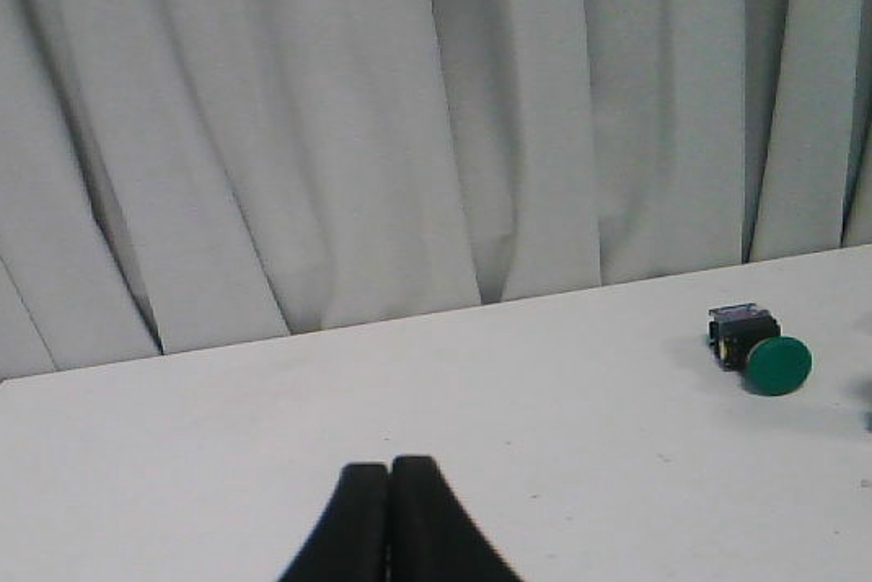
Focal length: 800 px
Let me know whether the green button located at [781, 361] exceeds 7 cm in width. No.
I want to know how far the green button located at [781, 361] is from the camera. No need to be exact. The green button located at [781, 361] sits about 49 cm away.
